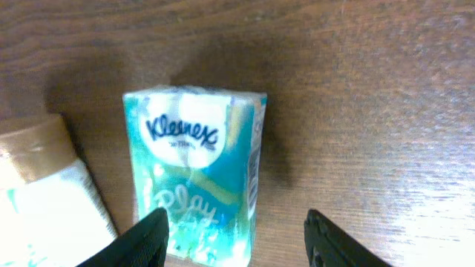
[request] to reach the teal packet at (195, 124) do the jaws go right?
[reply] nope
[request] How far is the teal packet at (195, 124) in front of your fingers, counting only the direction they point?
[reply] Around 8 mm forward.
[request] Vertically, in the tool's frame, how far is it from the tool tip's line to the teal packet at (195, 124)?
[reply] Roughly 38 mm up.
